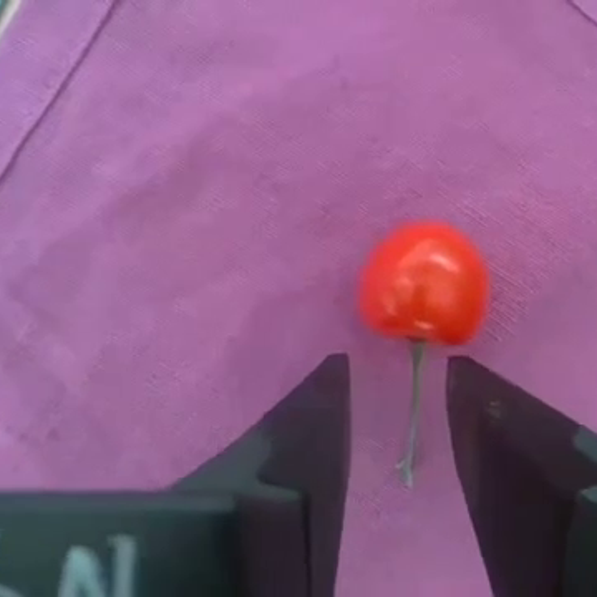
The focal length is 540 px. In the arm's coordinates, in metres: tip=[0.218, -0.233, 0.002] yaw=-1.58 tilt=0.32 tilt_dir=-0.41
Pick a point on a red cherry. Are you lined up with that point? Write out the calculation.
Red cherry: pixel (425, 284)
Where the gripper would land: (399, 375)
Gap right in the image: about 0.002 m
Gap up in the image: about 0.020 m
Image right, in the arm's axes = (cos(yaw), sin(yaw)) = (cos(-1.58), sin(-1.58)) = (-0.009, -1.000)
Image up, in the arm's axes = (-sin(yaw), cos(yaw)) = (1.000, -0.009)
Move = gap right * image right + gap up * image up = 0.002 * (-0.009, -1.000) + 0.020 * (1.000, -0.009) = (0.020, -0.002) m
New position = tip + move = (0.218, -0.233) + (0.020, -0.002) = (0.238, -0.235) m
Length of the move = sqrt(0.020^2 + (-0.002)^2) = 0.02010 m
Lined up (within 0.02 m)? 0.02010 >= 0.02, so no
